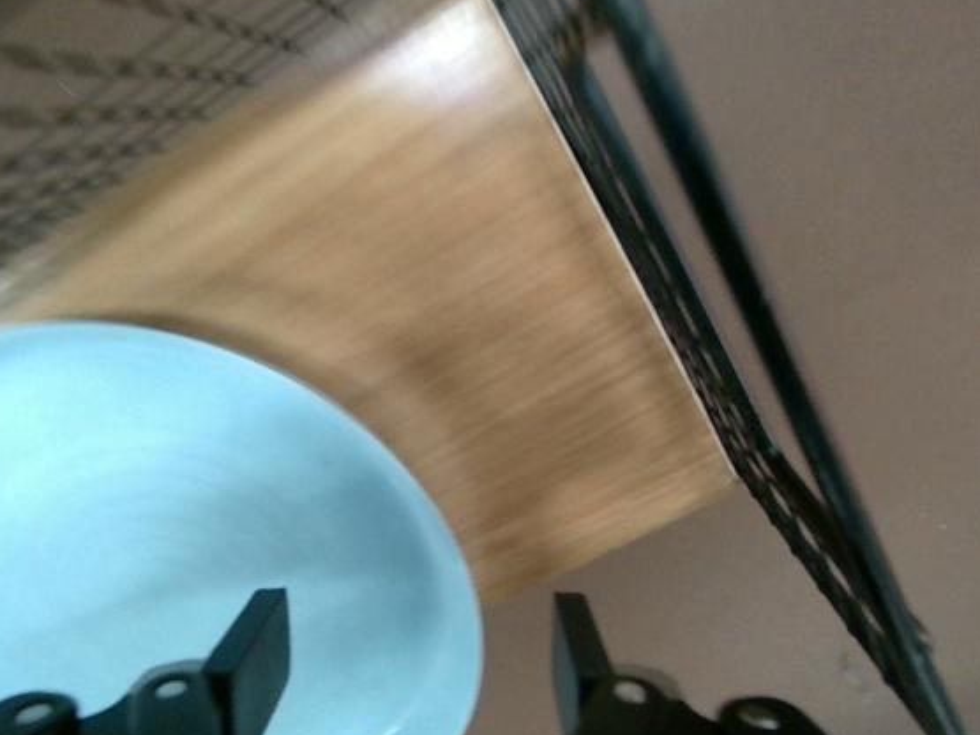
If the end effector should aim straight at the light blue plate at <133, 518>, what in-plane move is needed in inches? Round it. Say it as you would aloud. left by three inches; up by one inch
Depth estimate for the light blue plate at <133, 518>, please. [inches] Round it. Say it as you would aloud. eight inches
